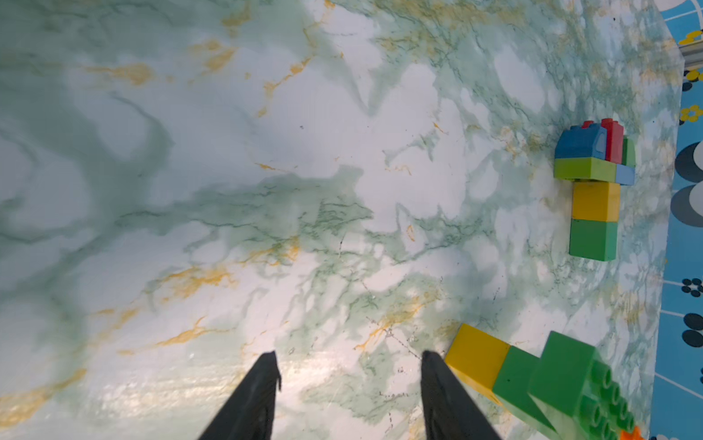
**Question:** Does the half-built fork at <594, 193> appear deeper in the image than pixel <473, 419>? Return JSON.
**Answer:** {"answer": true}

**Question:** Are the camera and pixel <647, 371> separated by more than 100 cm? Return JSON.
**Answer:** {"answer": false}

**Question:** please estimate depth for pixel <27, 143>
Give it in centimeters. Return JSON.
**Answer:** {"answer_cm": 9.9}

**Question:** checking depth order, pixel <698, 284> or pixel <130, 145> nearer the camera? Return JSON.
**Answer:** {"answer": "pixel <130, 145>"}

